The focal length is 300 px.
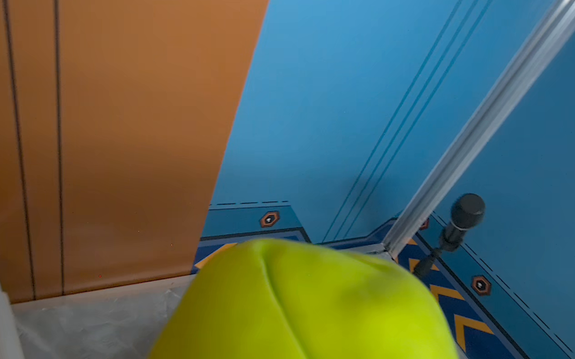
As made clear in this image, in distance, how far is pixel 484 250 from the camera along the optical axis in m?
0.724

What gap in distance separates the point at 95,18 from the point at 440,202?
81.6 cm

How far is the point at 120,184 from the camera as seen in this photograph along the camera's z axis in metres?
0.420

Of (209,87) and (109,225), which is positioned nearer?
(209,87)

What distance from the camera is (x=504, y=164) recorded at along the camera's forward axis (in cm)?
68.4

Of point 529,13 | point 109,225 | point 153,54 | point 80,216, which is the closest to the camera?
point 153,54

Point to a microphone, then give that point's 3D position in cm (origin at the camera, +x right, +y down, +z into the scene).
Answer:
(467, 214), at (28.0, 5.0, 47.6)

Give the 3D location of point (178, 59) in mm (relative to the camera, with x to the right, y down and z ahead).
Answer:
(-127, -131, 352)

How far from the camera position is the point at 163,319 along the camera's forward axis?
0.507m

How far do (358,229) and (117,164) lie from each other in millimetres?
600

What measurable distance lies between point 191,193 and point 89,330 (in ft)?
0.774

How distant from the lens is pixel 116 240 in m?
0.479

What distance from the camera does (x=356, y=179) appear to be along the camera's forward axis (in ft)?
2.198

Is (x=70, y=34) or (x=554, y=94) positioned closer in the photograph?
(x=70, y=34)

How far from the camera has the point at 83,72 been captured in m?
0.317

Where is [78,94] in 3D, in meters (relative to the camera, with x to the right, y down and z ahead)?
(-0.227, -0.087, 0.329)

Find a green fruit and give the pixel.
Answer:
(301,350)

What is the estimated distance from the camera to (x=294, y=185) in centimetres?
58.8

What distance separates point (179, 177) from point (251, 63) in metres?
0.191
